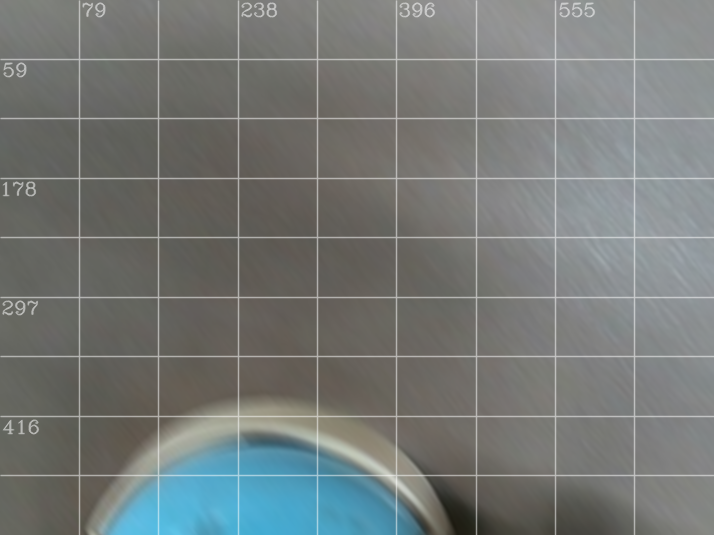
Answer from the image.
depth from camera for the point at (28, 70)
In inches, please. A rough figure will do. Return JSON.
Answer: {"answer_in": 5}
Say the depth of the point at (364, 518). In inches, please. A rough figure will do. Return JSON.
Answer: {"answer_in": 5}
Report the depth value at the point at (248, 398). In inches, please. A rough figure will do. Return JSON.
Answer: {"answer_in": 6}
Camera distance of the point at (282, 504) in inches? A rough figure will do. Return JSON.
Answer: {"answer_in": 5}
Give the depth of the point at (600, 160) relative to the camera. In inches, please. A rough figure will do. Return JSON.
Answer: {"answer_in": 5}
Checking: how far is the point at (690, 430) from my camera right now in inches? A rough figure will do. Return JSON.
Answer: {"answer_in": 5}
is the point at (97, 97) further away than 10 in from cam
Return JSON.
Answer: {"answer": false}
